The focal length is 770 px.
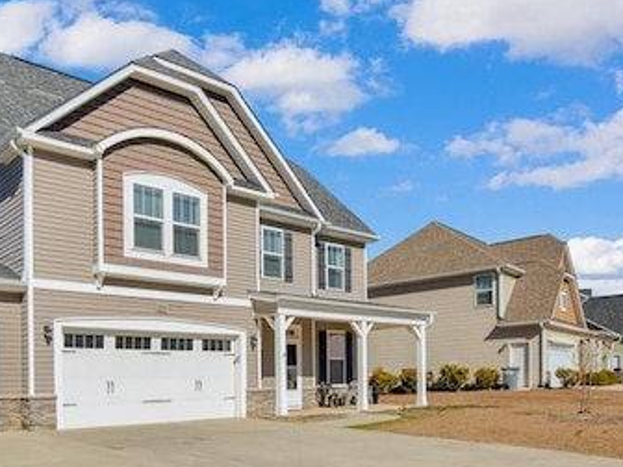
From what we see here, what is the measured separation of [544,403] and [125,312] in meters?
14.9

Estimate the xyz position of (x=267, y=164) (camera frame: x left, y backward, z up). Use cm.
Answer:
(136, -2353, 213)

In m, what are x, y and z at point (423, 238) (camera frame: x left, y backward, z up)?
(-5.70, -41.23, -0.24)

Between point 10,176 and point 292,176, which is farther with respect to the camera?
point 292,176

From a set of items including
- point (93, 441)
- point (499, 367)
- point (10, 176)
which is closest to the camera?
point (93, 441)

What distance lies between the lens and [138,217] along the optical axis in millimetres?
17891

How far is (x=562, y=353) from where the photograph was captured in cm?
3914

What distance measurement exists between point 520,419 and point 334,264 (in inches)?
339

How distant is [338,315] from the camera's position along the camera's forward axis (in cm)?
2215

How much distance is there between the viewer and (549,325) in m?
36.5

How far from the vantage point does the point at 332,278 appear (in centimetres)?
2577

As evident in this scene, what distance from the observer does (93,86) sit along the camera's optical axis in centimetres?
1738

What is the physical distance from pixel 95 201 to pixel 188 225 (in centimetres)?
280

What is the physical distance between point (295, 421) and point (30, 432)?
6833 millimetres

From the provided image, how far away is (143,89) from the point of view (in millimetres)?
18832

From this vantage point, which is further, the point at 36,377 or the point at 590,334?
the point at 590,334

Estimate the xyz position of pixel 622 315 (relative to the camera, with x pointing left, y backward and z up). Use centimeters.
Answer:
(-2041, -5479, -551)

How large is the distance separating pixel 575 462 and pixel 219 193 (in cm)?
1073

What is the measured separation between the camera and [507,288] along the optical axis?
125ft

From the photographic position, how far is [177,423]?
1807cm

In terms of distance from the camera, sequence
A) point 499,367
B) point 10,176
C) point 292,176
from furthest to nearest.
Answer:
point 499,367
point 292,176
point 10,176

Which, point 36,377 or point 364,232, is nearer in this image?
point 36,377

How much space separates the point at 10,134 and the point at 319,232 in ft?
38.0
